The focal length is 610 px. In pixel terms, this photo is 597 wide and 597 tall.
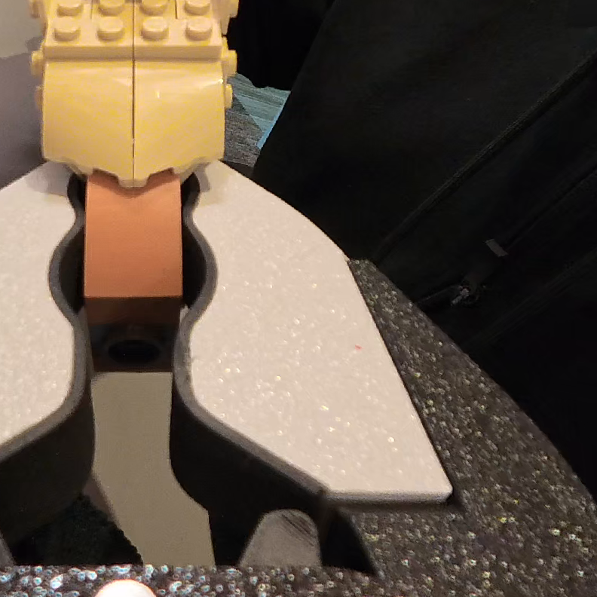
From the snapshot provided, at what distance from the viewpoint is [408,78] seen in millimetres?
314

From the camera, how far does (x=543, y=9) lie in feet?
0.91

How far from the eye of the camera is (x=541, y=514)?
0.241 feet

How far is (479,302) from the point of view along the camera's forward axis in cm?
28.3

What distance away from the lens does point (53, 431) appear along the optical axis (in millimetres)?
67

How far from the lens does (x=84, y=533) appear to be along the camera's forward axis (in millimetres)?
175

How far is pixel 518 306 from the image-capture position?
0.27m

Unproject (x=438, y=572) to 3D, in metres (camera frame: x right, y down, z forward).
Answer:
(0.011, 0.024, 0.066)

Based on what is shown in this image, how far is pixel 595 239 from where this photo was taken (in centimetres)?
26.0

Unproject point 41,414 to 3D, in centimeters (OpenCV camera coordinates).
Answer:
(-3.0, 1.3, 6.7)

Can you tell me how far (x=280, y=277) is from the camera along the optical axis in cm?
9.4
